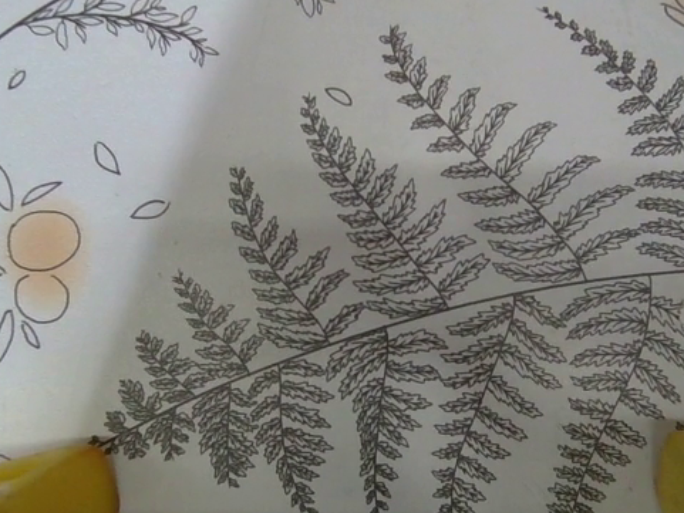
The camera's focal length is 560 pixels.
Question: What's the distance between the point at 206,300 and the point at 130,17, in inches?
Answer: Around 2.1 inches, point to point.

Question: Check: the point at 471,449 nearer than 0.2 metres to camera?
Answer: yes

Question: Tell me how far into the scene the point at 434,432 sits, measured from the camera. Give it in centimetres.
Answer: It's 9.4 centimetres away.

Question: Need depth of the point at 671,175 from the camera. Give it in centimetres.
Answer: About 9.6 centimetres from the camera.

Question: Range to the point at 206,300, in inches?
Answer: 3.9 inches from the camera.

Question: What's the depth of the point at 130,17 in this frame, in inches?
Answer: The depth is 4.0 inches.

